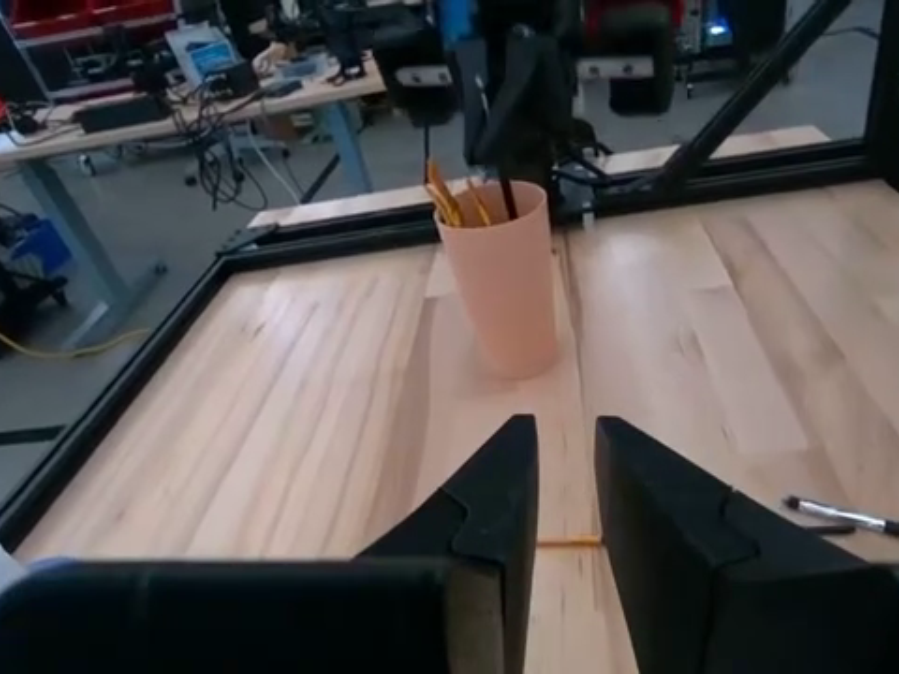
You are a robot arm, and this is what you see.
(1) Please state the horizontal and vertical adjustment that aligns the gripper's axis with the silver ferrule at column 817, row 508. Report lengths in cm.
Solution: The alignment correction needed for the silver ferrule at column 817, row 508 in the gripper's frame is 15.4 cm to the right and 14.0 cm down.
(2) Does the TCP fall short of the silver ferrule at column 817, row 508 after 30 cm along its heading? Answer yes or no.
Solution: no
